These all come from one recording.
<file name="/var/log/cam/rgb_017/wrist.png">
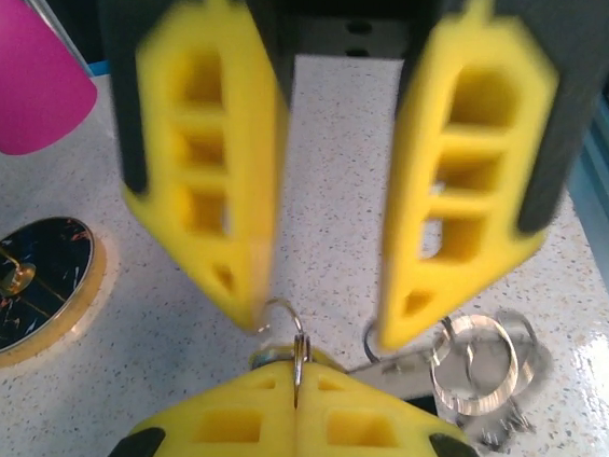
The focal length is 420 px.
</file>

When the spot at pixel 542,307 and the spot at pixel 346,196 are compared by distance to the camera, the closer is the spot at pixel 542,307.
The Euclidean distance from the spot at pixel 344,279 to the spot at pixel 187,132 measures 258 millimetres.
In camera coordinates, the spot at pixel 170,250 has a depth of 82 millimetres.
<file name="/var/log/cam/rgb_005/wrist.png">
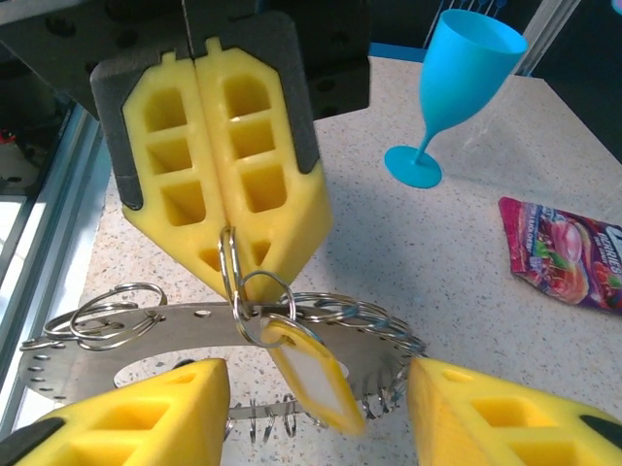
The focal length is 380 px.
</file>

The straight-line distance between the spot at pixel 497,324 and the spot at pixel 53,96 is 473 millimetres.
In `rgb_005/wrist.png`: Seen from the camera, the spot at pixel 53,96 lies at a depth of 363 millimetres.
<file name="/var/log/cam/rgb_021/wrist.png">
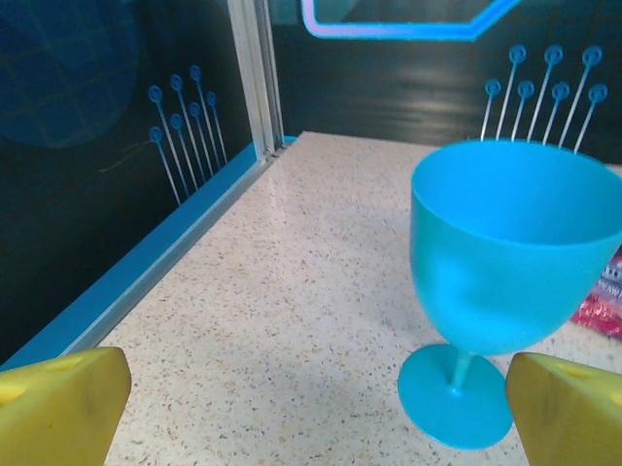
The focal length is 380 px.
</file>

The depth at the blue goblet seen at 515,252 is 127 millimetres.
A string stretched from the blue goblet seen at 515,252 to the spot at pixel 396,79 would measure 438 millimetres.
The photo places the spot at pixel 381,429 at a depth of 242 millimetres.
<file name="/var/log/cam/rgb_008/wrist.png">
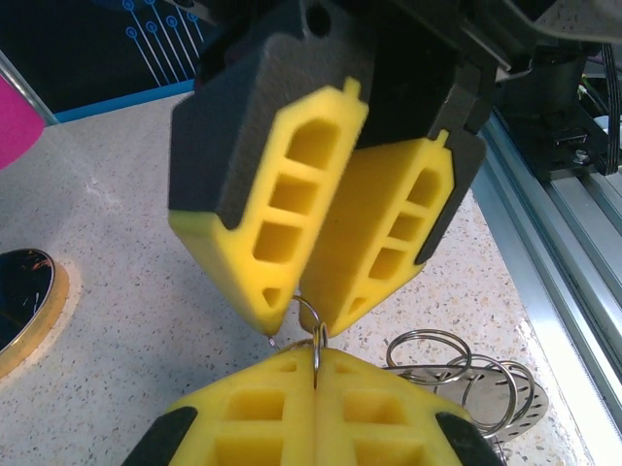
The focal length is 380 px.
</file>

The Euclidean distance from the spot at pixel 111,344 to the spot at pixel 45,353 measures 65 millimetres.
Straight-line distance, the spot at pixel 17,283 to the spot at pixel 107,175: 188 millimetres.
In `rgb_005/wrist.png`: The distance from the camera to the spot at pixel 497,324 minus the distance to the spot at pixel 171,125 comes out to 248 millimetres.
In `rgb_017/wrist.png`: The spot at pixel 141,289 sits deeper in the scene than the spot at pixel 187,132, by 286 millimetres.
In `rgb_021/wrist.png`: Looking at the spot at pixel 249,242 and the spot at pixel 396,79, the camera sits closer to the spot at pixel 249,242.
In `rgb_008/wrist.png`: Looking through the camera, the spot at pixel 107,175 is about 506 millimetres away.
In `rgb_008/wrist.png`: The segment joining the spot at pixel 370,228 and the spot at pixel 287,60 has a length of 49 millimetres.
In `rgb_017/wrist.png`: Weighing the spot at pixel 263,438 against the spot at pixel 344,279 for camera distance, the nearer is the spot at pixel 263,438.
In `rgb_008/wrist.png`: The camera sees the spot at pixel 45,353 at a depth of 328 millimetres.
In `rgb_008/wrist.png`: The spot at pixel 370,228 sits 102 millimetres from the camera.
